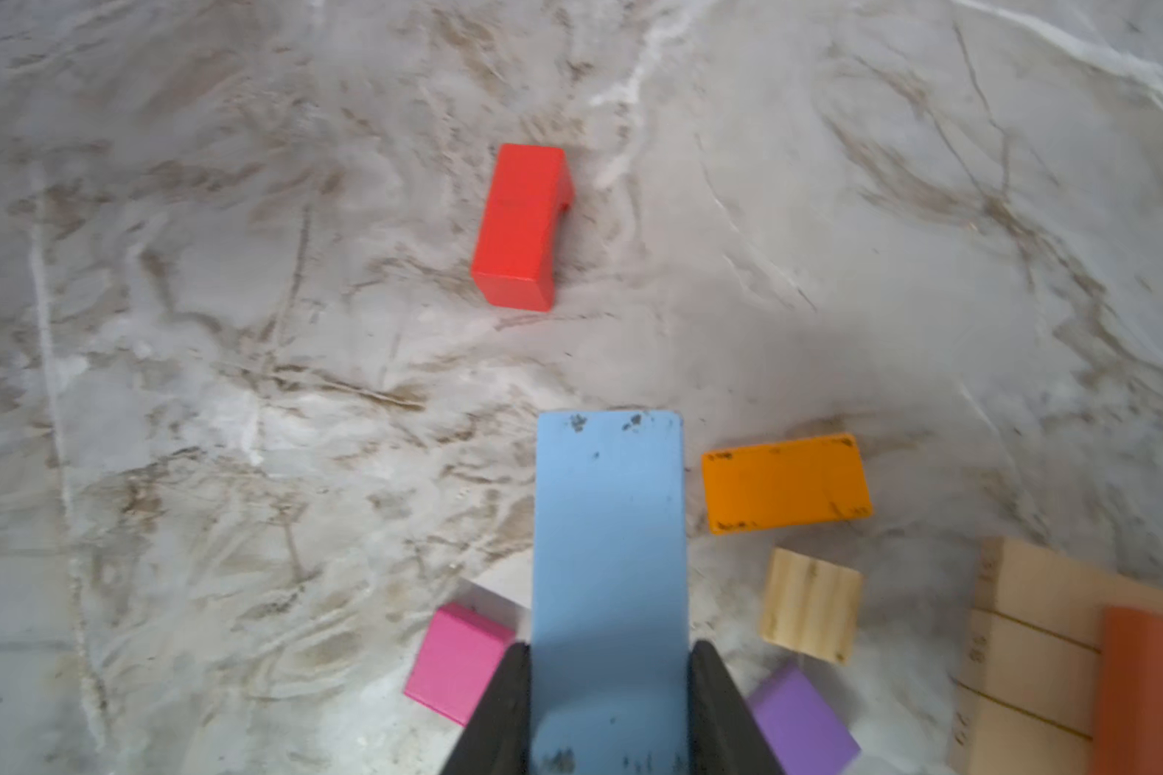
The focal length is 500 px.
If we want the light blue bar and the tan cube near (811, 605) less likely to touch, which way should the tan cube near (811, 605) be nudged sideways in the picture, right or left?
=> Right
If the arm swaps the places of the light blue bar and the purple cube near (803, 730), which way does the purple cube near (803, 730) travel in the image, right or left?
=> Left
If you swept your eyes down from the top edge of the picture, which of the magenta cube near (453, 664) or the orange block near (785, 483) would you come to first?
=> The orange block
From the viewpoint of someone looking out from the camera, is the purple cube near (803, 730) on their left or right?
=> Right
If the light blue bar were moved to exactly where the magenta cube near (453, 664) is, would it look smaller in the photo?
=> Yes
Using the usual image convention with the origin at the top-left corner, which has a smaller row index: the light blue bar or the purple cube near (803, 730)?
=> The light blue bar
